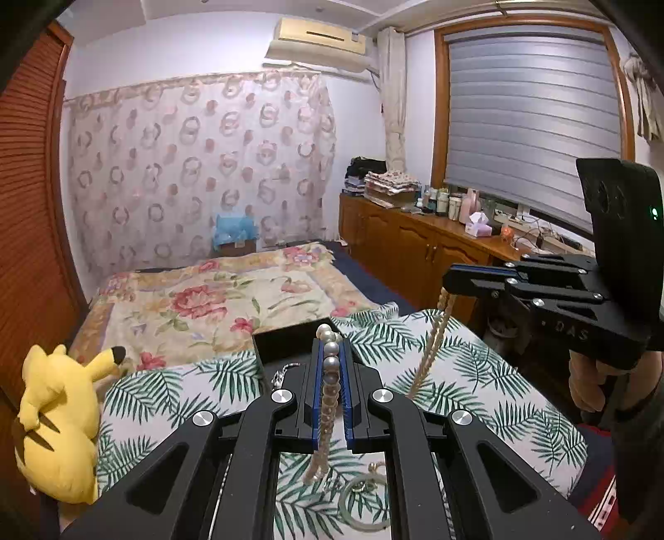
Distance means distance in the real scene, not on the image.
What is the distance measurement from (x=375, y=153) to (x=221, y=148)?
55.71 inches

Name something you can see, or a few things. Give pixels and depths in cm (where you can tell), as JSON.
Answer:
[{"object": "black jewelry box", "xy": [286, 339], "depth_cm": 38.9}, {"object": "leaf-print cloth", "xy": [477, 366], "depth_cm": 38.8}, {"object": "pearl necklace", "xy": [330, 374]}, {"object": "green bangle", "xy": [363, 505]}]

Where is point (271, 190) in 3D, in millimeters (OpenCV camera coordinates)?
(-503, -773, 1993)

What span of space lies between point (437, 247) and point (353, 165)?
1.165 m

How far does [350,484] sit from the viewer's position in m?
0.223

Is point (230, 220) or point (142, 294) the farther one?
point (230, 220)

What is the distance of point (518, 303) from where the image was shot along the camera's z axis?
11.5 centimetres

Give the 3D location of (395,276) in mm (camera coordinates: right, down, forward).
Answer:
(467, -50, 1848)

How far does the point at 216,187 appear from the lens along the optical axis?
1781mm

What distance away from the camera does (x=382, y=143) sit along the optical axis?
2.195m

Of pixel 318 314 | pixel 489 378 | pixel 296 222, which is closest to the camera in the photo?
pixel 489 378

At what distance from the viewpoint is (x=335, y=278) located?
50.67 inches

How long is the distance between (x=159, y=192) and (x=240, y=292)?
4.090 ft

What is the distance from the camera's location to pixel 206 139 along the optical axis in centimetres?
156.3

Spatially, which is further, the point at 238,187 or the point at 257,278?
the point at 238,187

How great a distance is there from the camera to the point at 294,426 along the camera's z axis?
0.070 m

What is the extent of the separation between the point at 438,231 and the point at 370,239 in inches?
27.98

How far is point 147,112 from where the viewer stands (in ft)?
3.967
